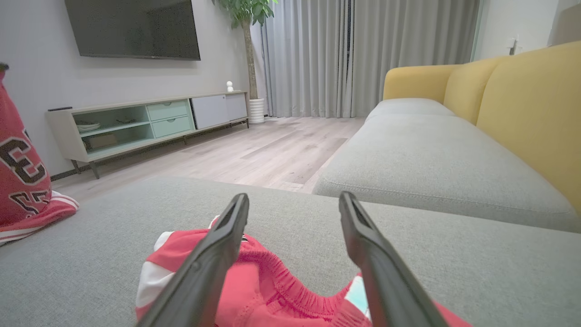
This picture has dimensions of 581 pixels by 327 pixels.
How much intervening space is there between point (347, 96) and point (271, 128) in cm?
132.6

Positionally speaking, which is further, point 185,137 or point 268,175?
point 185,137

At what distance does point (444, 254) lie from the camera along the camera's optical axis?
25.2 cm

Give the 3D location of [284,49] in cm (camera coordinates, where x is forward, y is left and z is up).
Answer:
(357.3, 9.6, 212.1)

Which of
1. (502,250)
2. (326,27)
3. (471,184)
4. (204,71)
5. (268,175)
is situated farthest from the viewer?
(326,27)

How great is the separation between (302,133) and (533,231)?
8.010 feet

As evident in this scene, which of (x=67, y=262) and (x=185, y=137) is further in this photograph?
(x=185, y=137)

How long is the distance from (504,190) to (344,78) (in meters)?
3.353

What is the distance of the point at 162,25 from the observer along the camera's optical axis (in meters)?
2.120

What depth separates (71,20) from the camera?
4.948 feet

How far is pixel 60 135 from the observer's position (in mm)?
1559

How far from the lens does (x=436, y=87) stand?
2197mm

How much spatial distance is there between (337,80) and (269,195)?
3.462 m

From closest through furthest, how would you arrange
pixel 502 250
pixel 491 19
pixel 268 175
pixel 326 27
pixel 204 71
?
1. pixel 502 250
2. pixel 268 175
3. pixel 491 19
4. pixel 204 71
5. pixel 326 27

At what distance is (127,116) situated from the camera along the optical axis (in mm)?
1991

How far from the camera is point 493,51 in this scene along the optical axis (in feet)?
6.286

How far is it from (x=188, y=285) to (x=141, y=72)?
2703 millimetres

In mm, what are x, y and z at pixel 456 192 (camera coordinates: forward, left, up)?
(468, -351, -24)

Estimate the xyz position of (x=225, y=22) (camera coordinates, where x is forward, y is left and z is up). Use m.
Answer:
(2.930, 0.864, 2.125)

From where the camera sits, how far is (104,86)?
185.4 centimetres

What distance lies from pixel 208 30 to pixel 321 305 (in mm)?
3366

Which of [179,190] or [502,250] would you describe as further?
[179,190]

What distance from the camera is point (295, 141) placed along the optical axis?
7.629ft
